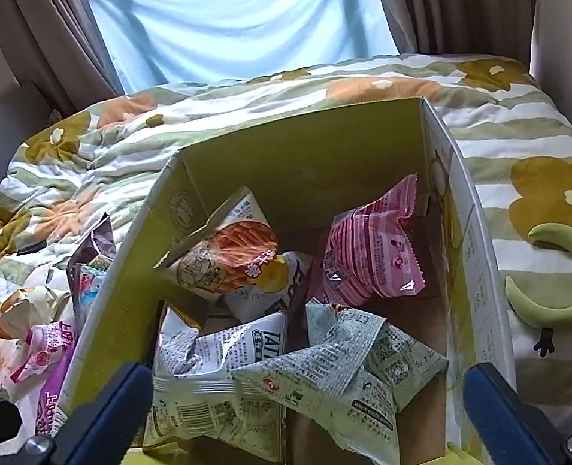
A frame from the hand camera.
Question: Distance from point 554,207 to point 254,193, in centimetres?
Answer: About 52.4 centimetres.

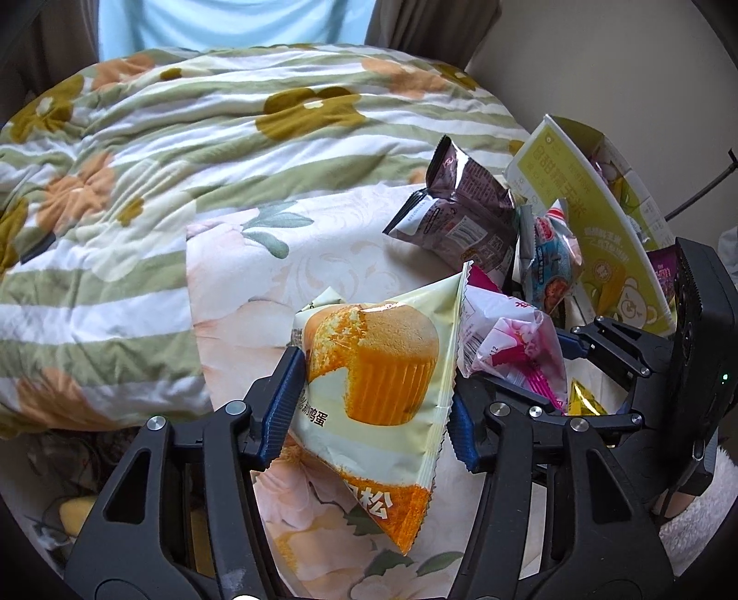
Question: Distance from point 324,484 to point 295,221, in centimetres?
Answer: About 21.7 centimetres.

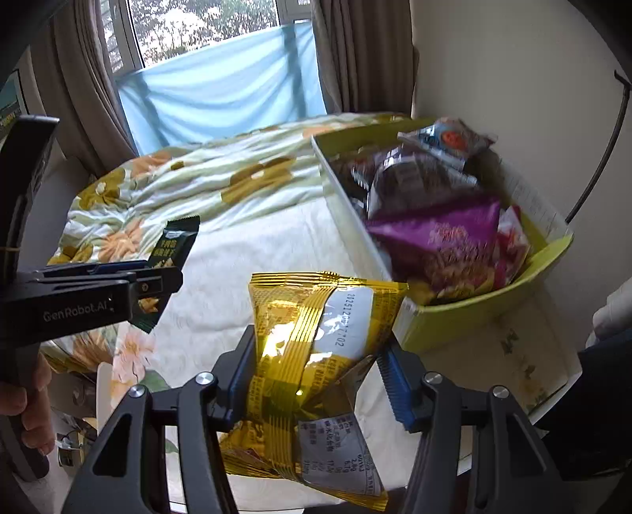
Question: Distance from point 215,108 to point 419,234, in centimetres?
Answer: About 152.9 centimetres.

